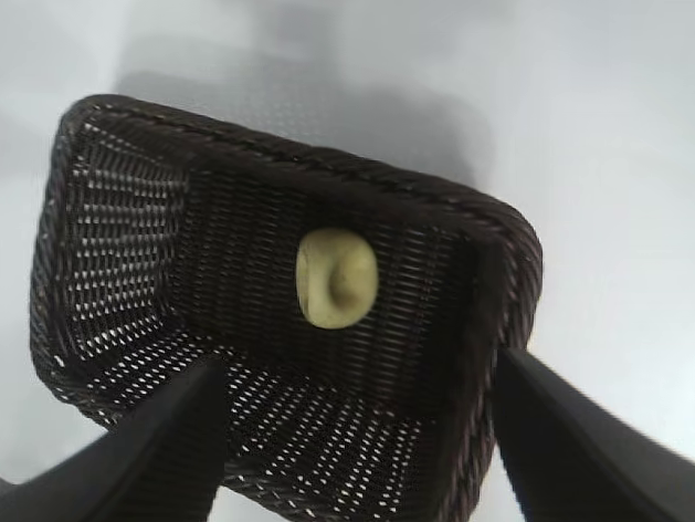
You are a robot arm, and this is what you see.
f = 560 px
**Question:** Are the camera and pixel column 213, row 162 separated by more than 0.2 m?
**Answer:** Yes

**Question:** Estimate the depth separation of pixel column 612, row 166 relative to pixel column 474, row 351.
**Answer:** 0.046 m

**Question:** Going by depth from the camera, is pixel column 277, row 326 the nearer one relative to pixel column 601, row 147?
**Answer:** No

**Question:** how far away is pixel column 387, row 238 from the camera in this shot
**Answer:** 0.359 m

